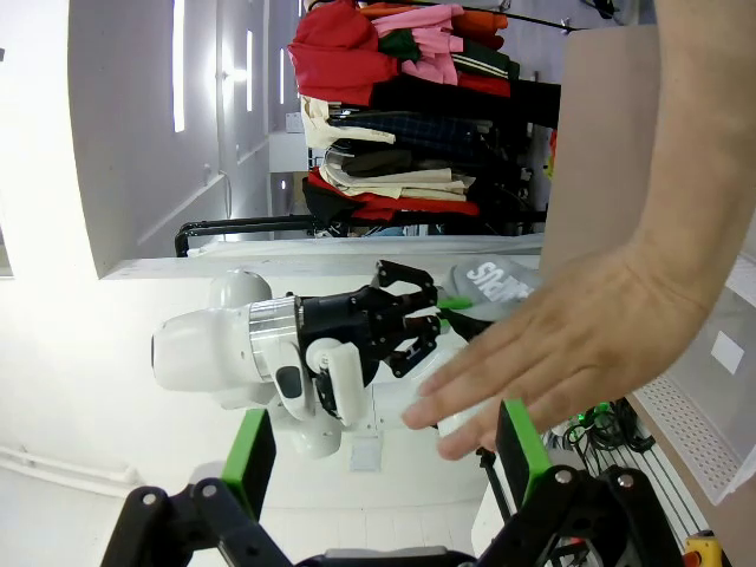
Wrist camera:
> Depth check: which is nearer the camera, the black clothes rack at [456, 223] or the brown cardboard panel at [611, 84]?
the brown cardboard panel
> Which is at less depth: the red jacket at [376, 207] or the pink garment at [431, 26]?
the pink garment
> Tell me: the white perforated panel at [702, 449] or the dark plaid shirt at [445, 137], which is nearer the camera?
the white perforated panel
